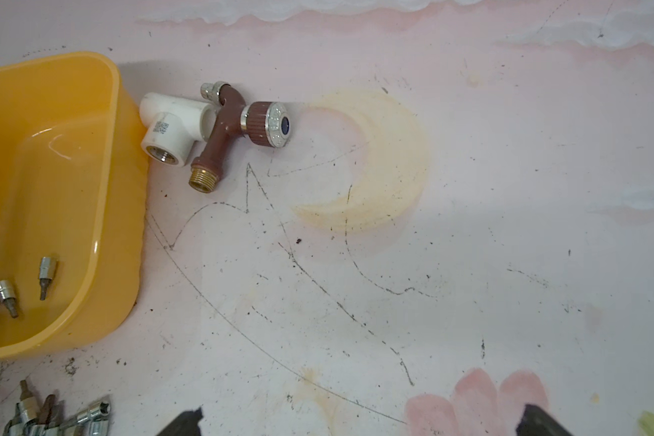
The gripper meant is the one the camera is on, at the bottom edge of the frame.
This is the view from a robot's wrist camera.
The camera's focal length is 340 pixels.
The shallow yellow plastic storage box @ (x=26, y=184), left of the hand or right of it?
left
The white pipe fitting, left of the hand or right of it?
left
How much up-down offset separates the white pipe fitting from the TCP's approach line in the tool frame?
0.038 metres up
What's the camera's distance to the shallow yellow plastic storage box?
about 0.329 metres
How far in front of the end effector tip, along its axis, is the white pipe fitting?
about 0.254 metres
